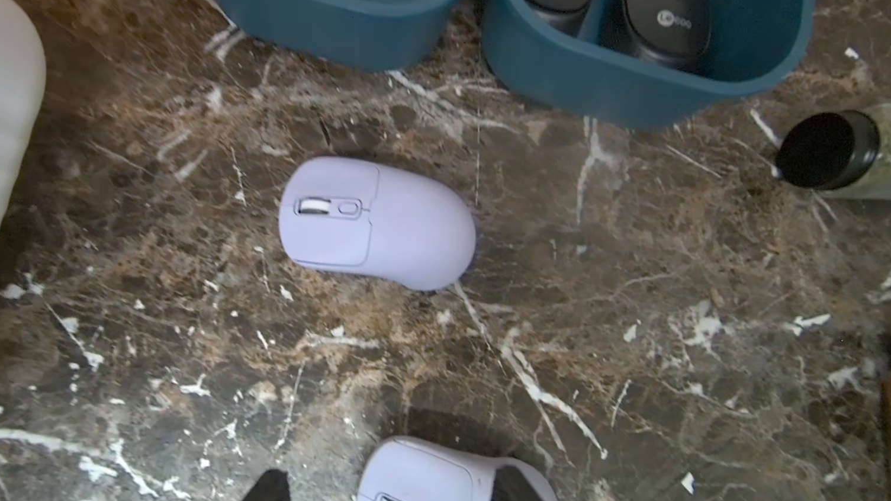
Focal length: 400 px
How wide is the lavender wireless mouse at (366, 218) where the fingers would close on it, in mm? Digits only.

54

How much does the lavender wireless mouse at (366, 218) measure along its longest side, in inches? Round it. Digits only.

4

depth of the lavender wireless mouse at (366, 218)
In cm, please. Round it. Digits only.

20

